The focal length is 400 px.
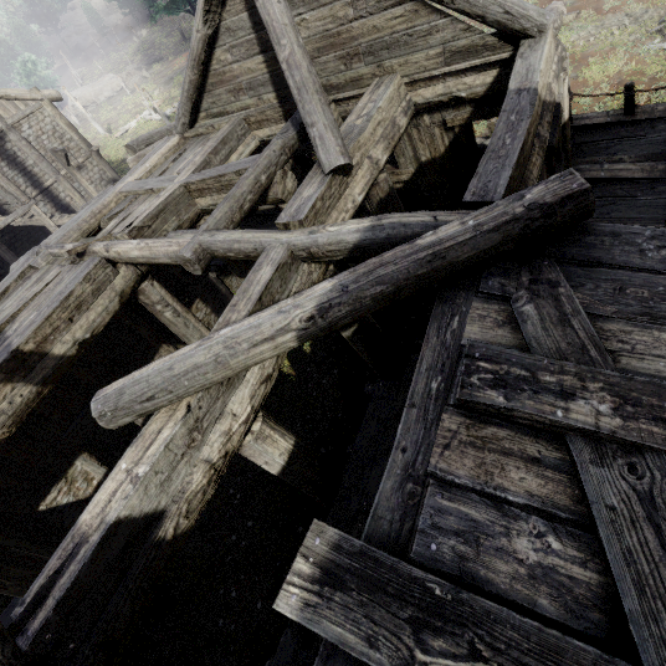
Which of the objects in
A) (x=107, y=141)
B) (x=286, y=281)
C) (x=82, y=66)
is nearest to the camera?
(x=286, y=281)

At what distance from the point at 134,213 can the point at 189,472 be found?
6.49 m

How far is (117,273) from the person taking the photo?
23.9 feet

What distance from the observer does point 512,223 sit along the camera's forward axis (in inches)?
121

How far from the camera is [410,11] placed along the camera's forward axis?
6149 mm

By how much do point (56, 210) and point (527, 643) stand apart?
26649 millimetres

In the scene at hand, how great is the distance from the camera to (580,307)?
2.86m

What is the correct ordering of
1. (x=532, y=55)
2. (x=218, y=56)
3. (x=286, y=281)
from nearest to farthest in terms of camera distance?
(x=286, y=281)
(x=532, y=55)
(x=218, y=56)

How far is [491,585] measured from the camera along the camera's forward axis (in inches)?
84.5

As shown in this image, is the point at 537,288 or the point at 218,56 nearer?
the point at 537,288

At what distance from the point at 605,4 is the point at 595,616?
20.6 meters

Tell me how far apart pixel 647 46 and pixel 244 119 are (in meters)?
13.6

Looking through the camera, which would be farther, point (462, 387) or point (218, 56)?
point (218, 56)

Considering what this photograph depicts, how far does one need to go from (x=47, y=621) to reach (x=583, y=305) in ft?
15.1

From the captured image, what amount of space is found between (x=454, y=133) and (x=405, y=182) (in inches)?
70.3

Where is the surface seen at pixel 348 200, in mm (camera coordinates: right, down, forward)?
(249, -1999, 5891)

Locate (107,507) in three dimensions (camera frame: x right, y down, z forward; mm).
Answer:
(-1888, 1462, 3528)

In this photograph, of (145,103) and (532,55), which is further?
(145,103)

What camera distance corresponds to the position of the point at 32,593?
10.8 ft

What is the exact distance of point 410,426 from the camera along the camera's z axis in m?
2.84

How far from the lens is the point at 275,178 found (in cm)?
698

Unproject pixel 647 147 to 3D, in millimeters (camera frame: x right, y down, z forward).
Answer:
(6596, -3887, 7806)

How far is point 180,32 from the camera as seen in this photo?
172 feet
